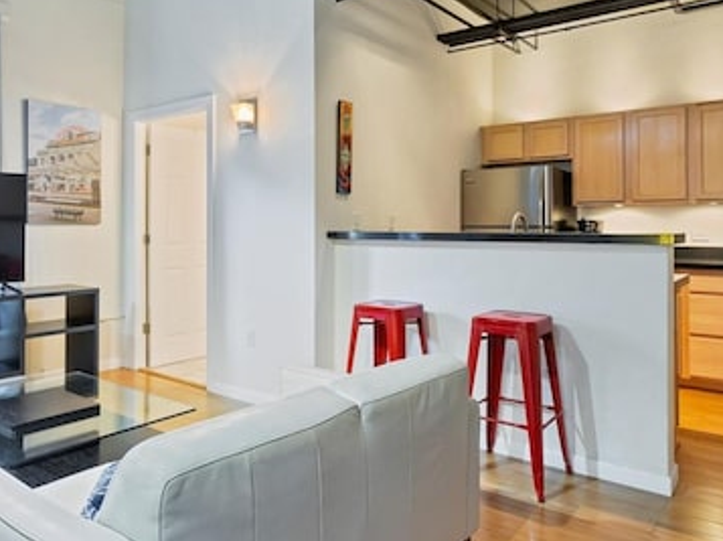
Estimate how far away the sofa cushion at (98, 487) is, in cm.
138.1
